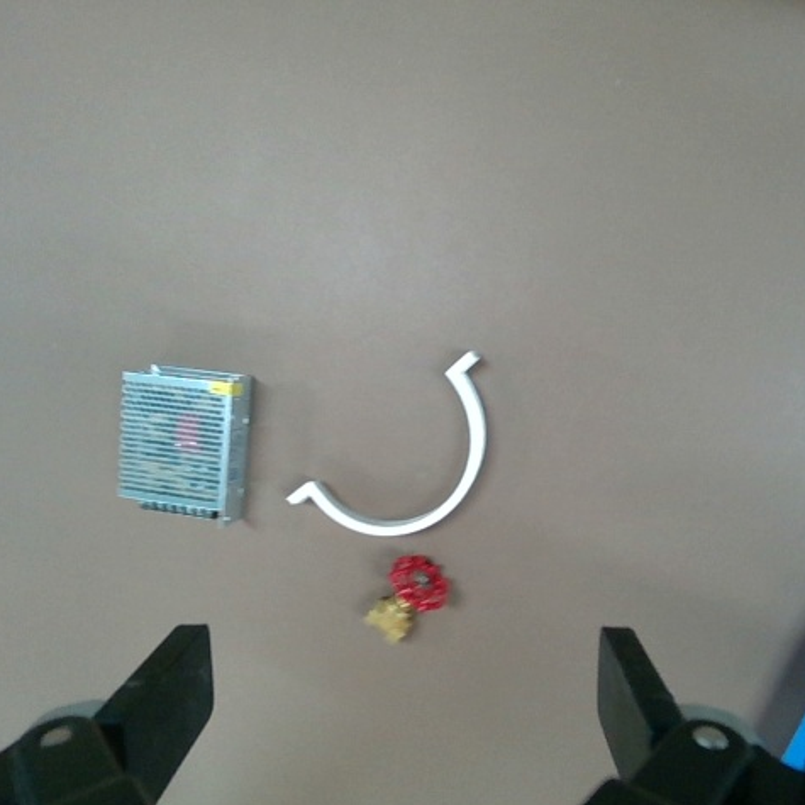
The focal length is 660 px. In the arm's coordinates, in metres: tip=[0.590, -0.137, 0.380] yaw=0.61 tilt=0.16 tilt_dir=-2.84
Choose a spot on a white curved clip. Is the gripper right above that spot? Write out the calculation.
White curved clip: pixel (314, 490)
Where the gripper would land: (507, 470)
Offset right in the picture ≈ -0.160 m
Offset up in the picture ≈ -0.015 m
Picture right, in the arm's axes = (cos(yaw), sin(yaw)) = (cos(0.61), sin(0.61)) = (0.820, 0.573)
Picture up, in the arm's axes = (-sin(yaw), cos(yaw)) = (-0.573, 0.820)
Move = offset right · picture right + offset up · picture up = -0.160 · (0.820, 0.573) + (-0.015) · (-0.573, 0.820) = (-0.123, -0.104) m
New position = tip + move = (0.590, -0.137) + (-0.123, -0.104) = (0.467, -0.241) m
Distance to move = √((-0.123)² + (-0.104)²) = 0.161 m
Lined up (within 0.02 m)? 0.161 ≥ 0.02, so no
